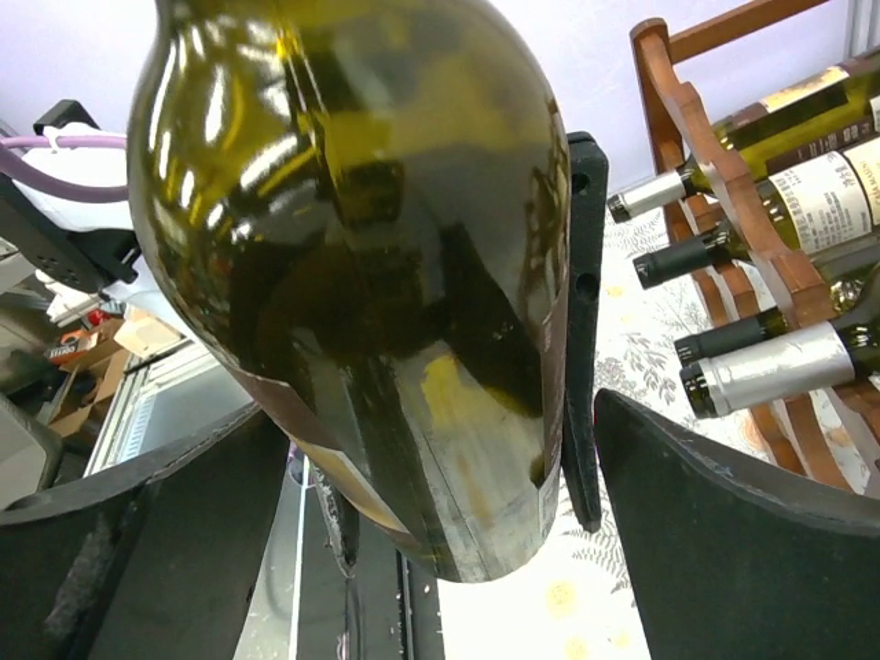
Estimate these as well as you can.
**Question:** Were the wine bottle @ 820,202 dragged directly away from the gripper, would it drift left or right in this view? Format: JSON
**Answer:** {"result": "right"}

**Question:** Suppose the wine bottle @ 820,202 was the goal and the gripper had been traveling to the right as the camera sees it. Has it stopped short or overshot? Format: JSON
**Answer:** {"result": "stopped short"}

